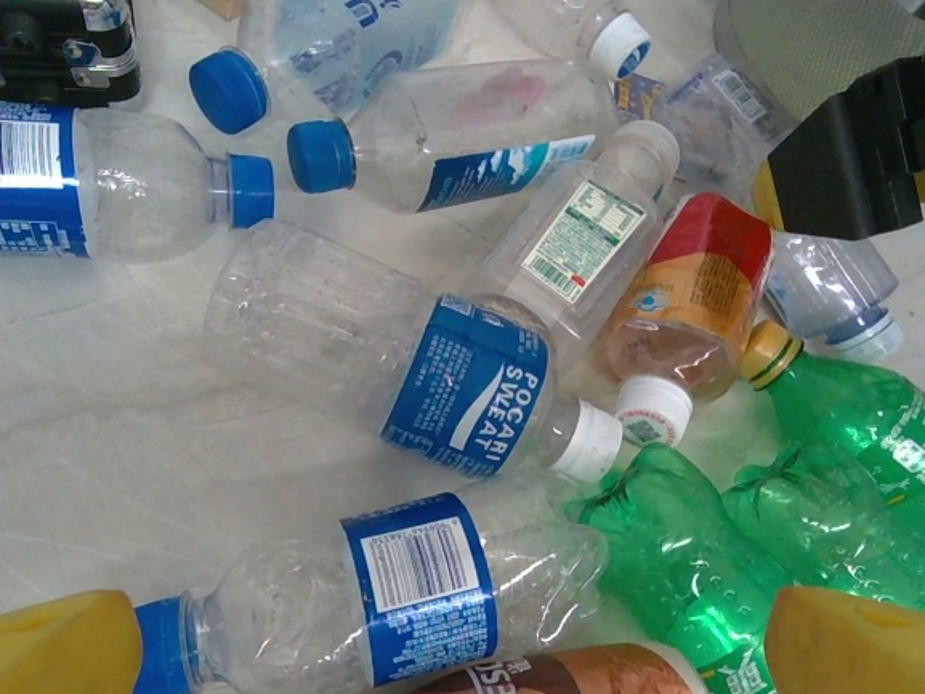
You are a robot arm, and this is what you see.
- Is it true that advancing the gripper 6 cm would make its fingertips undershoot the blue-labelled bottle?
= yes
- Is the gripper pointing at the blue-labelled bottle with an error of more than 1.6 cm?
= yes
